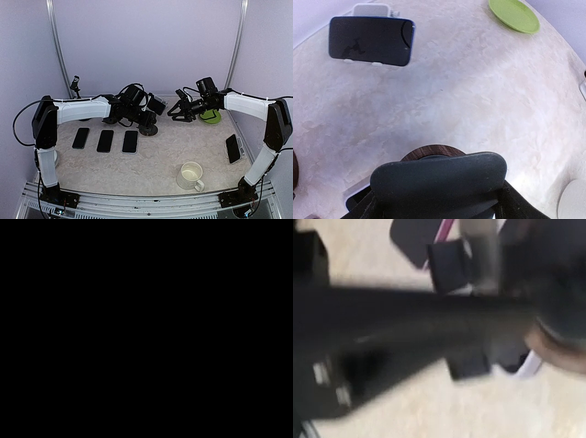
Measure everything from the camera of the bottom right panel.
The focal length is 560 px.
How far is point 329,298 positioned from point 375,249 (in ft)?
1.22

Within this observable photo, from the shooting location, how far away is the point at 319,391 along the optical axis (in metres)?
0.15

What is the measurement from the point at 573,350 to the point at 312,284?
0.12 meters

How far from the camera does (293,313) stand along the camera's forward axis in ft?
0.44

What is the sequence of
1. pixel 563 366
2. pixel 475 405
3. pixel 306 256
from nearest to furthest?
1. pixel 306 256
2. pixel 563 366
3. pixel 475 405

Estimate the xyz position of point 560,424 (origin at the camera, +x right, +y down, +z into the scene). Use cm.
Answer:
(7.0, 5.6, 31.9)

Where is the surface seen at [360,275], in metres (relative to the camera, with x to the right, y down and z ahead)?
(-0.075, -0.050, 0.524)

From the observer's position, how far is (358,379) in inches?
6.78

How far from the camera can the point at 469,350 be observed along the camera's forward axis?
0.16 meters

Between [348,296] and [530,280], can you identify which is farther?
[530,280]

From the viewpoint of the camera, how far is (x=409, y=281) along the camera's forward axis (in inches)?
17.94

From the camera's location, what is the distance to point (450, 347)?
0.525 feet

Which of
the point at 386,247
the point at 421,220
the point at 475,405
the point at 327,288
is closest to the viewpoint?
the point at 327,288

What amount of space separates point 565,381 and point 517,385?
0.129ft

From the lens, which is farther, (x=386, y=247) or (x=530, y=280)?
(x=386, y=247)

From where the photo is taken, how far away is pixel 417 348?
16.5 centimetres

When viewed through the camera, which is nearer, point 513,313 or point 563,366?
point 513,313

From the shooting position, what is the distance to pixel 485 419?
369mm

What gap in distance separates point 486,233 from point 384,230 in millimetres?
355

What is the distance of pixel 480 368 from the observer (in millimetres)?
174

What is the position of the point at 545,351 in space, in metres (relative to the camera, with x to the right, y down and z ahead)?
(0.043, 0.009, 0.228)

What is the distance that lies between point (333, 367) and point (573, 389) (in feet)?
0.65
